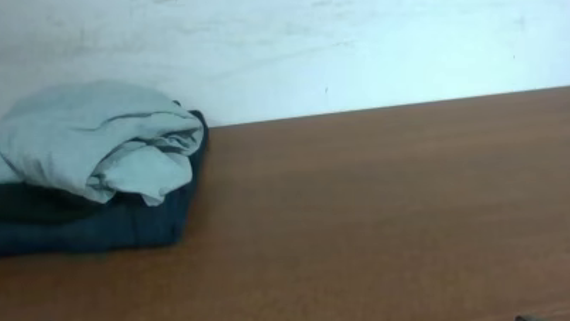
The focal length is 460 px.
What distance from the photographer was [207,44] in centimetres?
57.7

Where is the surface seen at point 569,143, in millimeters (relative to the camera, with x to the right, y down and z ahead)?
(318, -19, 509)

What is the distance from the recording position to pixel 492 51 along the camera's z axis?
62.4 cm

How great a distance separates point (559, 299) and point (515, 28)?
1.380ft

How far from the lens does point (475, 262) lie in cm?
35.2

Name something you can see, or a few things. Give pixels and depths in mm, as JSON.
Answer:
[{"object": "white wall", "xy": [328, 10], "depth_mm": 576}]

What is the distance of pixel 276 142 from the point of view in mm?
568

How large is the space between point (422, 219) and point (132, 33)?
40.0 centimetres

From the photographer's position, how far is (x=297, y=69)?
1.986 feet

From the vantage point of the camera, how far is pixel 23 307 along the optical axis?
345 mm

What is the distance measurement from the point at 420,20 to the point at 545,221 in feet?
1.02

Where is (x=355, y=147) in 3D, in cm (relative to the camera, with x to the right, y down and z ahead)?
(8.3, -1.4, 53.7)

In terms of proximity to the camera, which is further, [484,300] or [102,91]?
[102,91]

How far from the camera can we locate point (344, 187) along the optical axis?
0.46 metres

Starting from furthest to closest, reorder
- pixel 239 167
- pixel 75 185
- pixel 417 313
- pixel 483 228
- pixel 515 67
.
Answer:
pixel 515 67 → pixel 239 167 → pixel 483 228 → pixel 75 185 → pixel 417 313

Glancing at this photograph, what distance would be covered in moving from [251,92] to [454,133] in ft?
0.86

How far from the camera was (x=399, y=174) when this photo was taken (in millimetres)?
478

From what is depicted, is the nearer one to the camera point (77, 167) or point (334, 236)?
point (77, 167)
